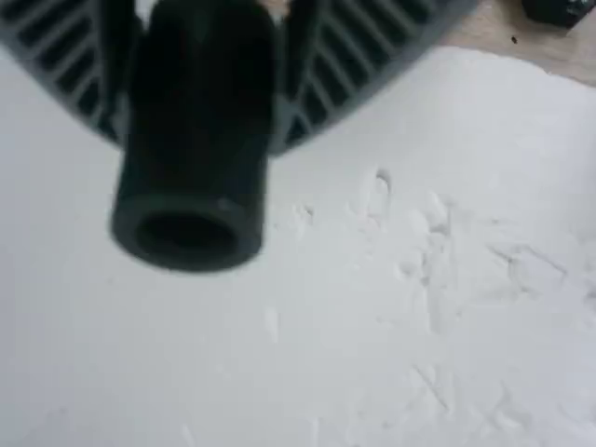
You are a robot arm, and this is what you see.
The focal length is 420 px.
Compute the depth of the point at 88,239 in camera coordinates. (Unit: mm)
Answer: 216 millimeters
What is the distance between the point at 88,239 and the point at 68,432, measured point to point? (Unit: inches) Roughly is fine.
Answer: 4 inches
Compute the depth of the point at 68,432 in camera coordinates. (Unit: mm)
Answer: 237 millimeters
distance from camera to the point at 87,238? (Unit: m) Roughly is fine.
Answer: 0.22 meters
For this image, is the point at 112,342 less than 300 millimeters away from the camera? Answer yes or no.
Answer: Yes
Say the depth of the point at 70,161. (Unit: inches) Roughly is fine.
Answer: 8 inches
